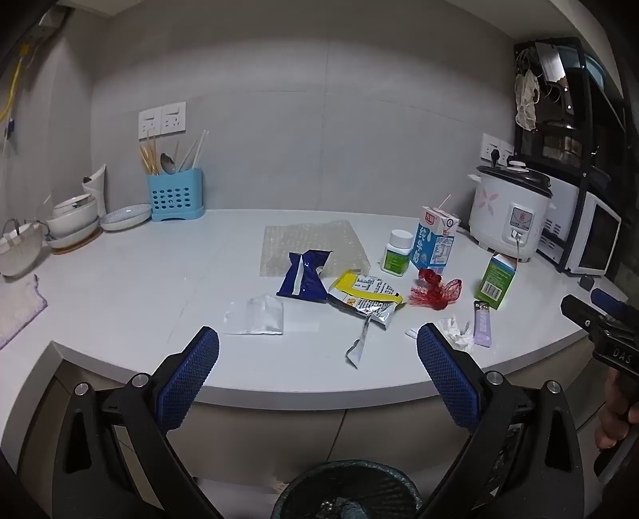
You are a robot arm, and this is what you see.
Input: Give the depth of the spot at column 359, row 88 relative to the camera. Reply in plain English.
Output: Maybe 0.522 m.
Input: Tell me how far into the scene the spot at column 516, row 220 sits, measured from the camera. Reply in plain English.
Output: Approximately 0.431 m.
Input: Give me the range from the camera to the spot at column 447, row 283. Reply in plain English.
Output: Somewhere near 0.344 m.
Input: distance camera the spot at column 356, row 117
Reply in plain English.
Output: The depth is 0.563 m.
